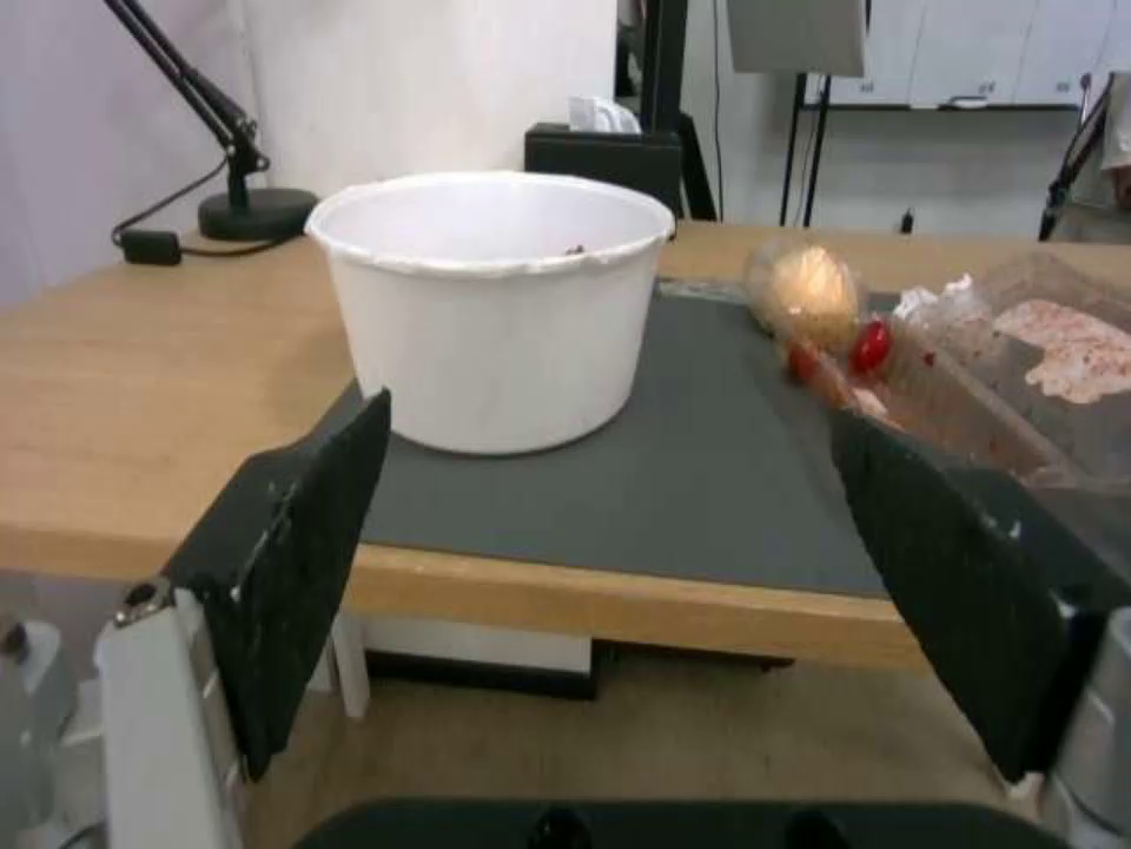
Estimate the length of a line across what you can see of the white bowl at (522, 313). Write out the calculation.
Actual size ~ 18.7 cm
Edges: (342, 313), (646, 313)
Apparent size = 646 - 342 = 304 px
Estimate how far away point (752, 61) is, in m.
1.916
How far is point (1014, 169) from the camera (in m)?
2.804
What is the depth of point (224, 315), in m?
0.519
